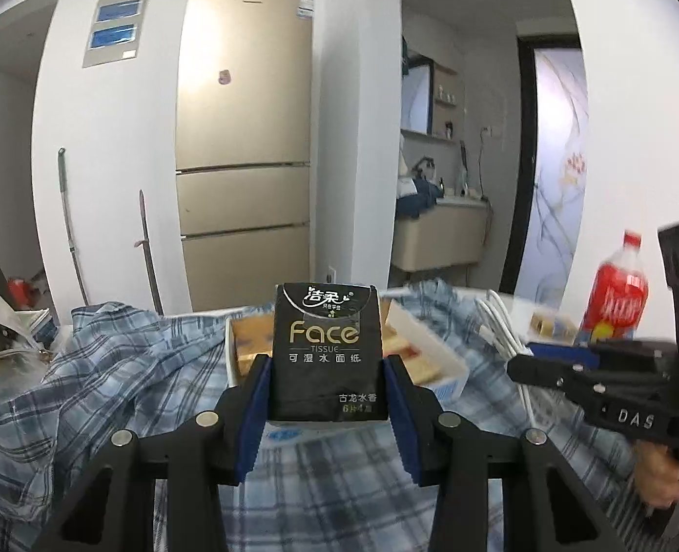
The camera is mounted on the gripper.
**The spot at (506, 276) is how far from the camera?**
1.957m

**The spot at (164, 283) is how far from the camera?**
1.460m

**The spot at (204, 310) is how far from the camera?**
1.132m

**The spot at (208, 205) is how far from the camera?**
1.010m

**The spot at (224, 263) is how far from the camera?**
1.109m

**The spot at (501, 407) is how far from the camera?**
0.283m

